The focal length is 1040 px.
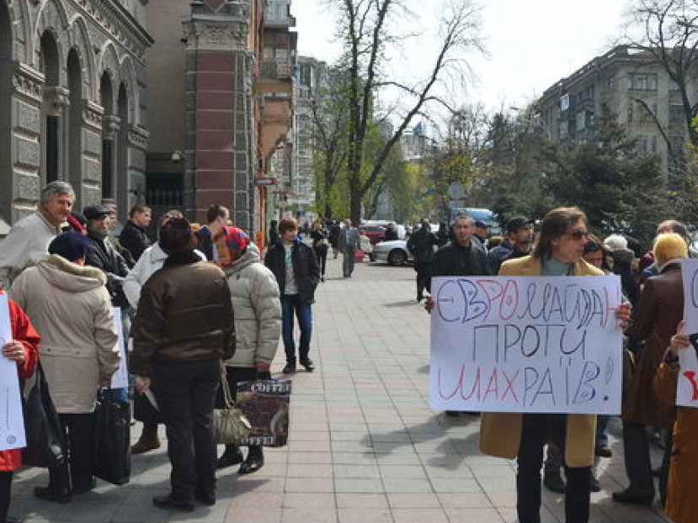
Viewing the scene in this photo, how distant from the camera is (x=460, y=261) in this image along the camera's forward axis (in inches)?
400

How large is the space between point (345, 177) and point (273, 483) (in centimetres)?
6529

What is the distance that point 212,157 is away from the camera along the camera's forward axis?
2490 cm

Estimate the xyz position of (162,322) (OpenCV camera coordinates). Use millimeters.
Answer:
(-1173, 384, 6529)

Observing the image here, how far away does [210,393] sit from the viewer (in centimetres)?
679

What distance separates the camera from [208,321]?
6.62 metres

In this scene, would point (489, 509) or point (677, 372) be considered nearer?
point (677, 372)

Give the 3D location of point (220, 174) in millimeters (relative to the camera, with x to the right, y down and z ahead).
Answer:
(-3082, -2078, 25062)

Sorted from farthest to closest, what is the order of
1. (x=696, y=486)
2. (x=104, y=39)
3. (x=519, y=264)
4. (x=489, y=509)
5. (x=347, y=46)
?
(x=347, y=46) > (x=104, y=39) > (x=489, y=509) > (x=519, y=264) > (x=696, y=486)

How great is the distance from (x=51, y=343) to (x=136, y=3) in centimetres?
1566

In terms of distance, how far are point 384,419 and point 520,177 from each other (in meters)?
51.2

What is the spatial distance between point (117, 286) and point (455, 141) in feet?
189

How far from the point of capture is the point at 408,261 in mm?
44235

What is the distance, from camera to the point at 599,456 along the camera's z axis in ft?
27.3

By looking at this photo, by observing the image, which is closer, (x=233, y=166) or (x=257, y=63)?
(x=233, y=166)

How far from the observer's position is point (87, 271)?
656 centimetres

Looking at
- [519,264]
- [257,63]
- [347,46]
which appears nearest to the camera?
[519,264]

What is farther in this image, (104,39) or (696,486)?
(104,39)

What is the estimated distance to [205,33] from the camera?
2439 cm

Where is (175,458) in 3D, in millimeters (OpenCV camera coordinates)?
(-1113, 1267, 6633)

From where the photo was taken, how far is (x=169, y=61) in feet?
89.7

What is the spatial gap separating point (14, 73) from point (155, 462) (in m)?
6.82

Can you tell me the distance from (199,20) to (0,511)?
20.7m
